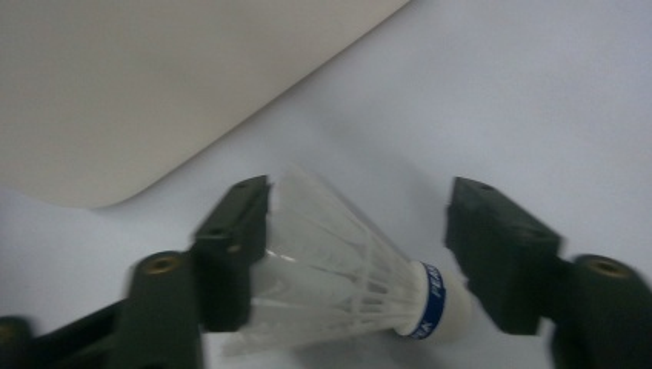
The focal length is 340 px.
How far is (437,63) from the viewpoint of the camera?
0.594ft

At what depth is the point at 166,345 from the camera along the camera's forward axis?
0.149ft

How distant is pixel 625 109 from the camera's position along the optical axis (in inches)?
6.59

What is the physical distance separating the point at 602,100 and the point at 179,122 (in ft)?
0.666

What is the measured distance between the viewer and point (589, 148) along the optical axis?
159mm

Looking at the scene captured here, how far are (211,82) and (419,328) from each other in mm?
112

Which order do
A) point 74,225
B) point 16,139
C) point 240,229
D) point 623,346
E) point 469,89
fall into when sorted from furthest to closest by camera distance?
point 469,89
point 74,225
point 16,139
point 240,229
point 623,346

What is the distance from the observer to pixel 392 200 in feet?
0.489

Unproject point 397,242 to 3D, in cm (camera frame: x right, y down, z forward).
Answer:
(3.1, 2.5, 14.2)

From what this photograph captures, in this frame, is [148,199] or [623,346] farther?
[148,199]

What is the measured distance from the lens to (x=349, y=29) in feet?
0.534

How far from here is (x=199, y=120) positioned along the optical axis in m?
0.134

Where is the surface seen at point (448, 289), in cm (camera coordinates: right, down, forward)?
(4.1, 3.5, 11.1)

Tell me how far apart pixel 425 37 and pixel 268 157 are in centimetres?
11.3

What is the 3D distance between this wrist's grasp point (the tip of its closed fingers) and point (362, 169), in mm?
46

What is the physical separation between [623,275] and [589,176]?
0.382 ft

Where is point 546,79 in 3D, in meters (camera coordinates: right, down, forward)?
(0.117, -0.056, 0.176)

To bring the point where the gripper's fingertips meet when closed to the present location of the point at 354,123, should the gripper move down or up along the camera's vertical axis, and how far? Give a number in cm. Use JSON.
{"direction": "up", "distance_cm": 3.6}

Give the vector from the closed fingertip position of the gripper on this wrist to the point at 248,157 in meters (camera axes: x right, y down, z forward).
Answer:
(-0.045, -0.019, 0.046)

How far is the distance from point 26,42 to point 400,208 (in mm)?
131

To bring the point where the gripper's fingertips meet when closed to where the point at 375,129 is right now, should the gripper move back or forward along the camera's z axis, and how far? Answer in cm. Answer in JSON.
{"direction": "forward", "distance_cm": 5.2}

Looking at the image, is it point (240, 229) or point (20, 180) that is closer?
point (240, 229)

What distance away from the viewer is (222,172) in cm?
15.5

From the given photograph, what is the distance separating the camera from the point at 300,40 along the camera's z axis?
0.466 feet

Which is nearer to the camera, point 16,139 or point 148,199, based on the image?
point 16,139

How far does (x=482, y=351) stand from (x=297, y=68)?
141 millimetres

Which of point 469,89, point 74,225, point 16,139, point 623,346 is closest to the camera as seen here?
point 623,346
